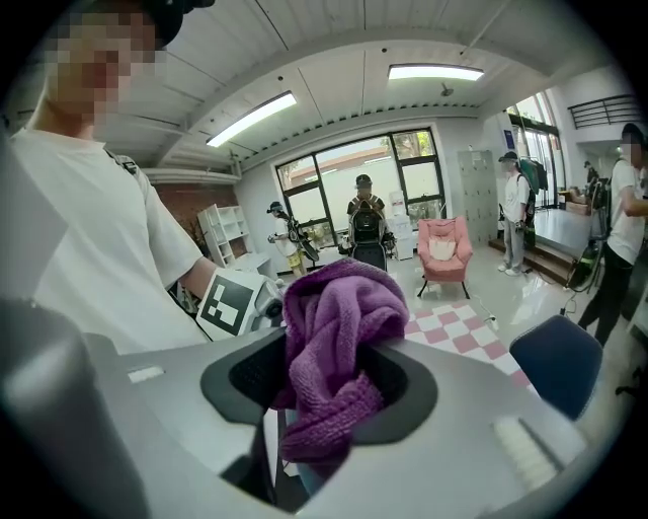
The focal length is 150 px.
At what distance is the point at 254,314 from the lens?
143 mm

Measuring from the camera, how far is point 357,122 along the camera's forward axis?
7.713 feet

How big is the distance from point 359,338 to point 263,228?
12.241 feet

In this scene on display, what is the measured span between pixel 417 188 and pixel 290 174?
2814mm

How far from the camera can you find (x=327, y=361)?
71mm

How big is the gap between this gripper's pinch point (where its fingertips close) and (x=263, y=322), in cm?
7.2

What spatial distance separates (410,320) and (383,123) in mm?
3429

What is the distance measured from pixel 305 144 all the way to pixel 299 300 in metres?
3.507

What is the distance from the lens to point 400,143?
2.537 m

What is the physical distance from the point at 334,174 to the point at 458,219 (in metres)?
2.464

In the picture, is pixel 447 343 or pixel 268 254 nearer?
pixel 447 343

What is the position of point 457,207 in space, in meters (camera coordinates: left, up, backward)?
(-2.650, 0.921, -2.310)

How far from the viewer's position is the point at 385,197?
9.766 ft

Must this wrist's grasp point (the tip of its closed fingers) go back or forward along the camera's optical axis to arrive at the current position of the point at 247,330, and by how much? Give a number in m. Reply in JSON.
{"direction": "forward", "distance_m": 0.033}

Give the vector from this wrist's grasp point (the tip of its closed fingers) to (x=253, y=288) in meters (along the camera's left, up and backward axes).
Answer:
(0.061, 0.019, -0.041)

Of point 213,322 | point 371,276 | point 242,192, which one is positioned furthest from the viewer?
point 242,192

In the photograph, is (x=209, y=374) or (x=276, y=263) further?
(x=276, y=263)

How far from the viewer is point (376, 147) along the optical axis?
2689mm

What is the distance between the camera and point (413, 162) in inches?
102.42

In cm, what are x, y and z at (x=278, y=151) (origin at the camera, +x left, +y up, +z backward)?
(86.8, 218.4, -282.6)

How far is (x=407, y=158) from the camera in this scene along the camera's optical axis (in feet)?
8.543

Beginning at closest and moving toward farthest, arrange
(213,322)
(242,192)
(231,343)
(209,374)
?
(209,374) < (231,343) < (213,322) < (242,192)

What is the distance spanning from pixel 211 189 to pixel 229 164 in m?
0.767

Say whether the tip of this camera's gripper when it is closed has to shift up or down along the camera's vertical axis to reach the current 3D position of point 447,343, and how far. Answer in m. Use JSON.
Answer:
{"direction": "down", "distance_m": 0.258}

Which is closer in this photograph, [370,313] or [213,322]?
[370,313]

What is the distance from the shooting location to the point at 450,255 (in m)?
1.515

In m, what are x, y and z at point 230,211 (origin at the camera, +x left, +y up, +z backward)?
(1.883, 0.915, -2.891)
